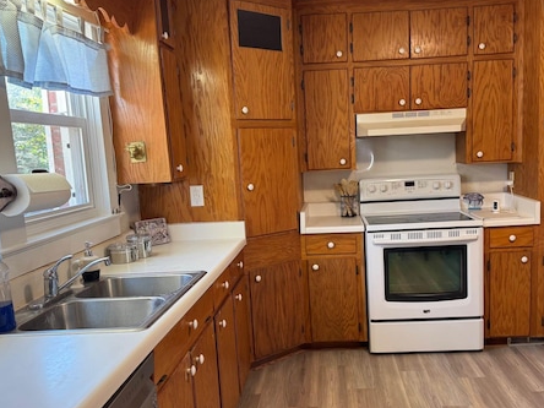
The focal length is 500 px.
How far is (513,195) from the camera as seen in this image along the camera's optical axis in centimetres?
361

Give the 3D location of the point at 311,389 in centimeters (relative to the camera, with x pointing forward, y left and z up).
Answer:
(287, -23, -109)

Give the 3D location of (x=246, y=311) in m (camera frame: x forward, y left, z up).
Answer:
(3.06, 0.15, -0.66)

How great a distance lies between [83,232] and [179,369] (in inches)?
38.3

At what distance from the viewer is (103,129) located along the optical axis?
8.79 feet

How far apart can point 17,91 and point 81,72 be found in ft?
0.91

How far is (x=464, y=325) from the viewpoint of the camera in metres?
3.21

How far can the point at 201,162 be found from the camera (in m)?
3.03

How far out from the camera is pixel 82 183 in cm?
264

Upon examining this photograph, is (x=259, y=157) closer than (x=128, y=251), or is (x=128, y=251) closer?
(x=128, y=251)

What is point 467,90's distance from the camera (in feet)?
11.3

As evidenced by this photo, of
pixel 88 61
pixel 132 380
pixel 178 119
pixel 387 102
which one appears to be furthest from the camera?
pixel 387 102

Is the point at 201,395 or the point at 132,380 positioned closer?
the point at 132,380

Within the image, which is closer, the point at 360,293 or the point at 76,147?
the point at 76,147

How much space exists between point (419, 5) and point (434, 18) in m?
0.14

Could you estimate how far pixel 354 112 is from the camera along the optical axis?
11.7 ft

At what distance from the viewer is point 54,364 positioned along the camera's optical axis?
1268mm

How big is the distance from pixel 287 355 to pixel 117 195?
1.54 metres

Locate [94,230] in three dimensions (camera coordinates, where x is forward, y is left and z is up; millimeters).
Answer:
(2480, 847, -134)

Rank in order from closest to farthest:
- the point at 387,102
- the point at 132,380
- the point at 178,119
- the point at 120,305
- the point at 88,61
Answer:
the point at 132,380, the point at 120,305, the point at 88,61, the point at 178,119, the point at 387,102

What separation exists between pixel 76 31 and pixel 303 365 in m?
2.27

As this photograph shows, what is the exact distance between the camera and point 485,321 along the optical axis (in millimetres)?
3266

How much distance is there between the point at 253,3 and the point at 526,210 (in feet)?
7.30
